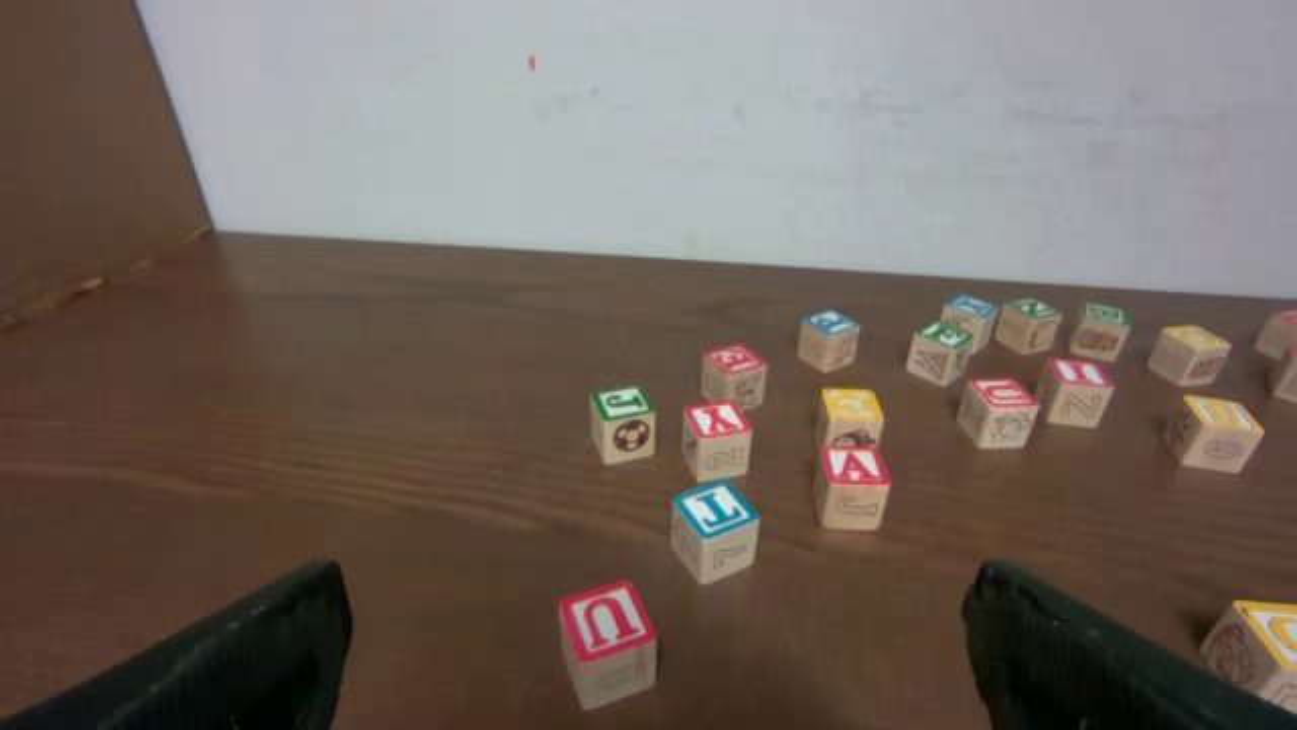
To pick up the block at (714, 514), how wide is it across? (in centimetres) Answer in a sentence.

The breadth of the block at (714, 514) is about 4.2cm.

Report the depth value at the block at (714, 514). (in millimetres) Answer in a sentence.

The camera is separated from the block at (714, 514) by 297mm.

